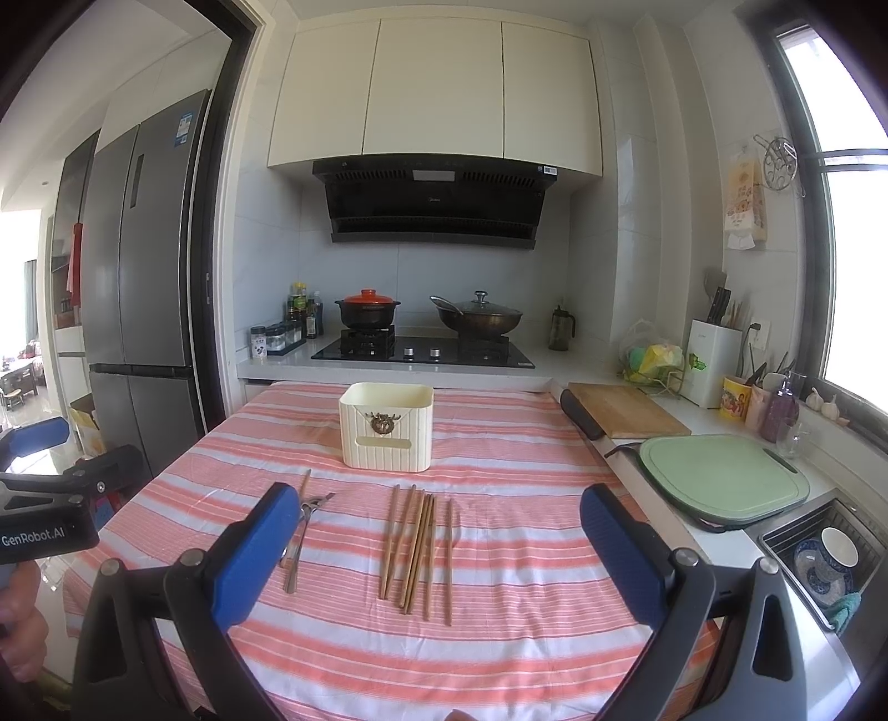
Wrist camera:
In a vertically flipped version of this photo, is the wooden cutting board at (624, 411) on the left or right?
Right
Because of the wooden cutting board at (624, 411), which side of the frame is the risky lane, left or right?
Right
